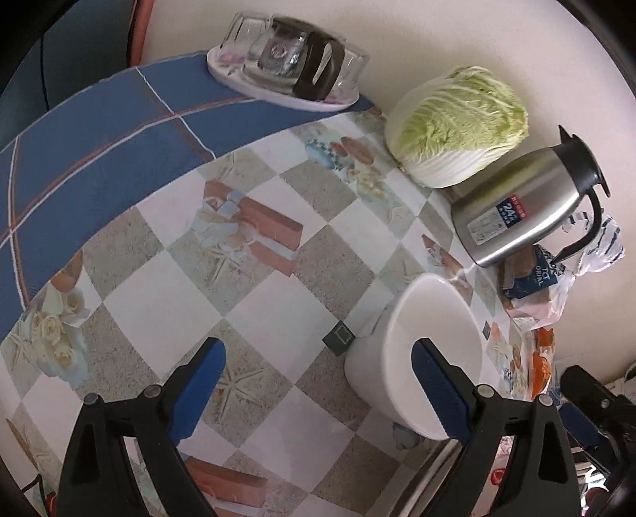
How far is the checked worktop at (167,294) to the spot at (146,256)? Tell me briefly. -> The straight-line distance between the checked worktop at (167,294) and the spot at (146,256) is 3.3 cm.
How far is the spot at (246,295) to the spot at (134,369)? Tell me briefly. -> The straight-line distance between the spot at (246,295) and the spot at (134,369) is 9.5 cm.
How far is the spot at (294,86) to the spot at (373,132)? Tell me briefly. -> The straight-line distance between the spot at (294,86) and the spot at (373,132) is 14.2 cm.
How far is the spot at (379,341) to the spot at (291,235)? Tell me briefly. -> The straight-line distance between the spot at (379,341) and the spot at (291,235) is 11.2 cm.
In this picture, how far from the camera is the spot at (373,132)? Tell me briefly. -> The spot at (373,132) lies at roughly 33.1 cm from the camera.
